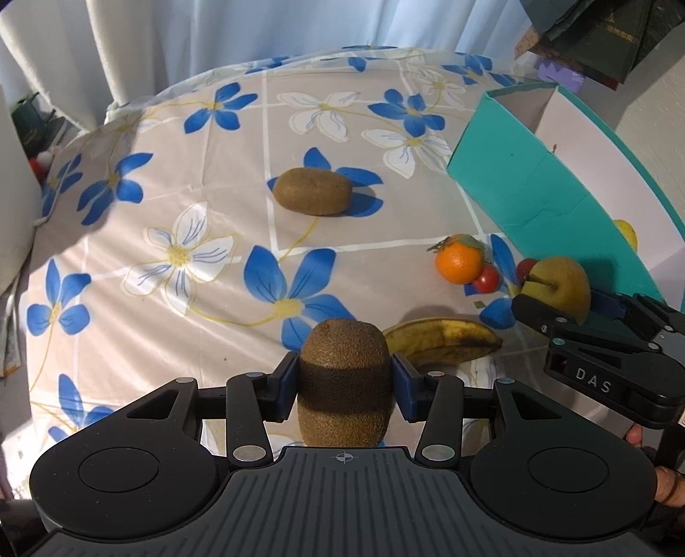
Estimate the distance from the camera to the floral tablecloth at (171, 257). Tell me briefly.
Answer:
It's roughly 25.0 cm from the lens.
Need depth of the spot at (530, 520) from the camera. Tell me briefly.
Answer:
About 3.7 cm.
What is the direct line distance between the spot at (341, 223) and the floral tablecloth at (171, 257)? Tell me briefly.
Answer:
About 15.4 cm apart.
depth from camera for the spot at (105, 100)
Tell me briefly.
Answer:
It's 33.1 cm away.
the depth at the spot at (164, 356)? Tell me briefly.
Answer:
Estimated at 21.7 cm.
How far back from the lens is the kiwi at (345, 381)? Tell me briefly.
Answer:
It's about 12.4 cm away.
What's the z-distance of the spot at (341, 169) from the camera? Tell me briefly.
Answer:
Maybe 31.1 cm.
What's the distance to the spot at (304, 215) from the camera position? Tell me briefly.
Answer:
Somewhere near 28.3 cm.
